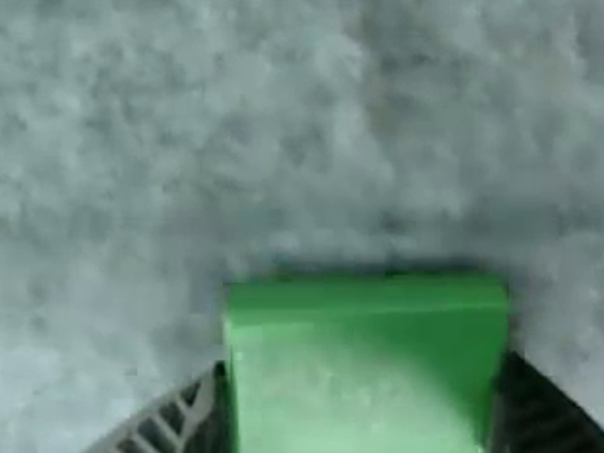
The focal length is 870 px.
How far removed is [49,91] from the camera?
10.5 centimetres

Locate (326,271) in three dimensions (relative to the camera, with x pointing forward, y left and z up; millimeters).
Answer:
(116, -3, -6)

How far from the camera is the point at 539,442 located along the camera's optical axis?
0.105 m

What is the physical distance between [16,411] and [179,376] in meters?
0.024

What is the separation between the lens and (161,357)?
120 mm

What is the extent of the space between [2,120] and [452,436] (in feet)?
0.232

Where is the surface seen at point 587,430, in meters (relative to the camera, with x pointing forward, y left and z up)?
(0.106, -0.035, -0.025)

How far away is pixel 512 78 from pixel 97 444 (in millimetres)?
66

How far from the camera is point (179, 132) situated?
0.353ft

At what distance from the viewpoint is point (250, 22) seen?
102 millimetres

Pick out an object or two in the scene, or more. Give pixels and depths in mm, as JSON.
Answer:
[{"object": "green square", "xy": [366, 395], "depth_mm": 114}]

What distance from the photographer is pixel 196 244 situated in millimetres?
114

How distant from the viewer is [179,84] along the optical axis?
10.5 cm

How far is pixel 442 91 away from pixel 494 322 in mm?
30

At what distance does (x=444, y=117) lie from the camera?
108mm
